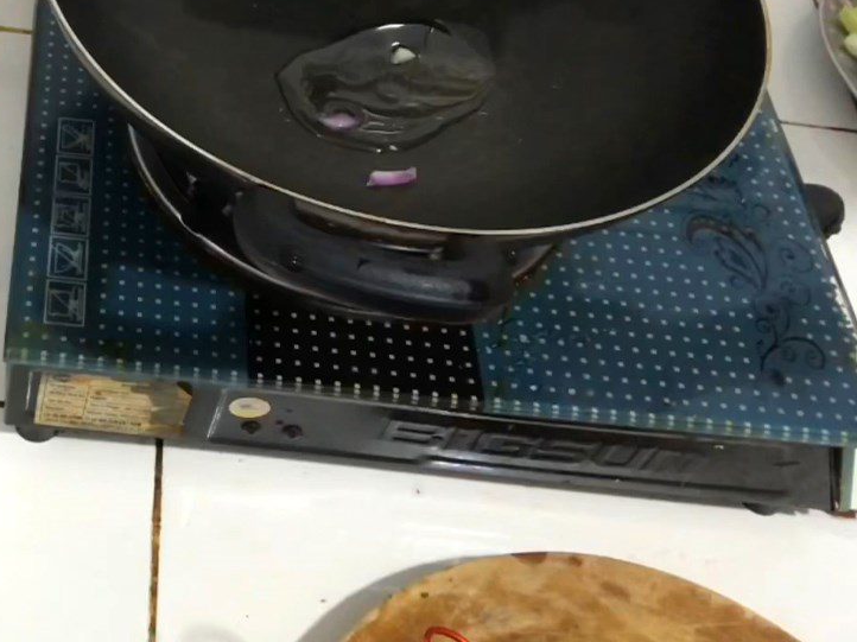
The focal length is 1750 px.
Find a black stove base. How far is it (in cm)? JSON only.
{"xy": [492, 449], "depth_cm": 77.5}
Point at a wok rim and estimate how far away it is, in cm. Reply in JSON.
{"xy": [306, 198], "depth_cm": 65.1}
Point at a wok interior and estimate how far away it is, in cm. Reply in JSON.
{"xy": [251, 7], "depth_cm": 81.5}
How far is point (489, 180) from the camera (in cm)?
76.5
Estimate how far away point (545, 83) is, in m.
0.813
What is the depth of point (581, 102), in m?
0.803
